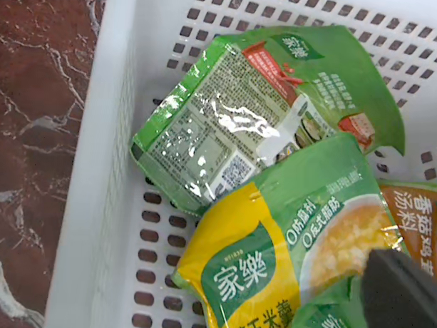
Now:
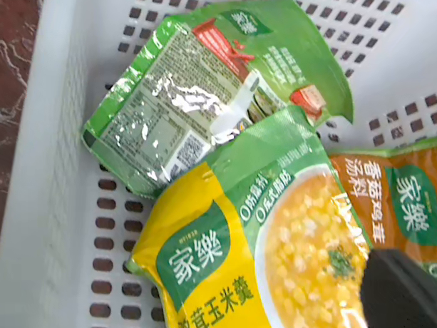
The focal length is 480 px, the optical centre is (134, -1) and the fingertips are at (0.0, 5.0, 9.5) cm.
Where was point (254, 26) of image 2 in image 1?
[305, 51]
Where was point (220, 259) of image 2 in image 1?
[265, 281]
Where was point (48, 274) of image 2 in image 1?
[98, 281]
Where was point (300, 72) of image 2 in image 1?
[350, 99]
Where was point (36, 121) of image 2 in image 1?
[93, 133]
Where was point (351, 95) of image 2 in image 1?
[402, 125]
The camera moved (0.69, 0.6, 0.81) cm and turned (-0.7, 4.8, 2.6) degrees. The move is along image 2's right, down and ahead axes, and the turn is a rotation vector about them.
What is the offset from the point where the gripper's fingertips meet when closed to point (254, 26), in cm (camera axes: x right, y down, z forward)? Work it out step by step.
Same point in image 1: (305, 51)
Lens distortion: small, but non-square pixels can throw off triangulation
Depth by eye ≈ 28.1 cm
Right of the camera = (x - centre x) × depth / focal length = (254 - 134) × 28.1 / 480 = 7.0 cm
Down from the camera = (y - centre y) × depth / focal length = (26 - (-1)) × 28.1 / 480 = 1.6 cm
Offset = (right, down, depth) - fingertips = (7.0, 1.6, 28.1) - (0.0, 5.0, 9.5) = (7.0, -3.4, 18.6) cm
Would closing now pinch that exact spot? no
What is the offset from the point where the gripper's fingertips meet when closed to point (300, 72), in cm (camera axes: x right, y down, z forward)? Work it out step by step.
Same point in image 1: (350, 99)
Lens distortion: small
With the camera's turn undone = (350, 99) rotated by (0.7, -4.8, -2.6) degrees = (307, 81)
Disparity in y = 81 - 72 = 9 px, too small to triangulate
Depth by eye ≈ 30.7 cm
Right of the camera ≈ 10.6 cm
Down from the camera ≈ 4.4 cm
Offset = (right, down, depth) - fingertips = (10.6, 4.4, 30.7) - (0.0, 5.0, 9.5) = (10.6, -0.6, 21.2) cm
Would closing now pinch that exact spot? no
